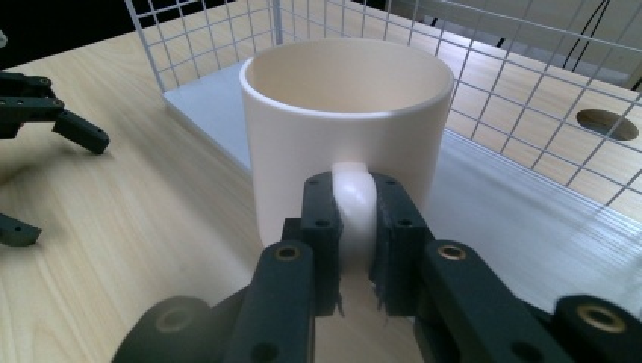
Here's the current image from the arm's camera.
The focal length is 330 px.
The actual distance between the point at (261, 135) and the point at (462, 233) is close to 15.1 centimeters.
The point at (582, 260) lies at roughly 19.6 centimeters from the camera.
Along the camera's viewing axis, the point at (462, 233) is 21.1 centimeters out.
